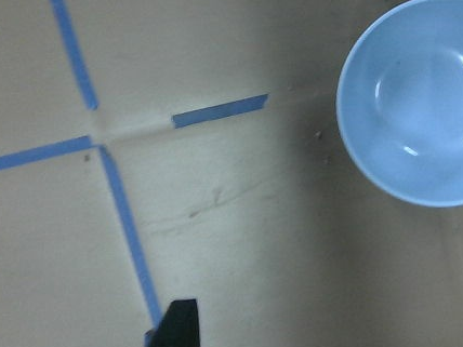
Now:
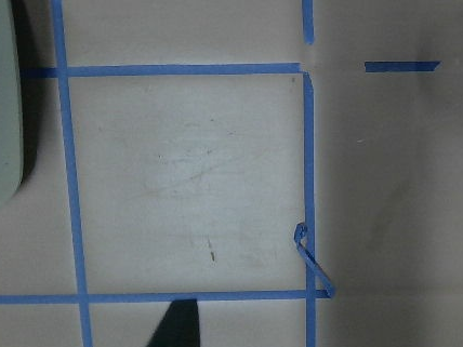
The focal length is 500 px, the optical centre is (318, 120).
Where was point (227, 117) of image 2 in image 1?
[19, 221]
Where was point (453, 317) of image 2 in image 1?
out of view
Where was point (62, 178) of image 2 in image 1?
out of view
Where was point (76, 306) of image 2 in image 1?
out of view
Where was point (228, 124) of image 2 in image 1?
[23, 230]
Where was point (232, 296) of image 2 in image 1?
out of view
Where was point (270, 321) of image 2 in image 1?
out of view
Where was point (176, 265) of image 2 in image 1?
out of view
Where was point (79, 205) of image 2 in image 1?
out of view
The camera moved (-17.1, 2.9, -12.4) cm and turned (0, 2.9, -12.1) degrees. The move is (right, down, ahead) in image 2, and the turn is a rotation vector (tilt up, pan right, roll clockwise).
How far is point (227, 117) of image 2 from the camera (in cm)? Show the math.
Match in image 1: (19, 221)
Lens distortion: small
With the camera's turn undone = (19, 221) rotated by (0, -2.9, 12.1) degrees = (-32, 155)
Disparity in x = -32 - 227 = -259 px
Pixels from centre = -32 - 318 = -350 px
Depth = (focal length · move right - pixels from centre · move ahead) / disparity = (500 · (-17.1) - (-350) · (-12.4)) / (-259) = (-8550 - 4340) / (-259) = -12890 / (-259) = 49.8 cm
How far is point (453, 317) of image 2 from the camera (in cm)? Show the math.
Match in image 1: out of view, so can't triangulate
Depth by eye ≈ 53.6 cm
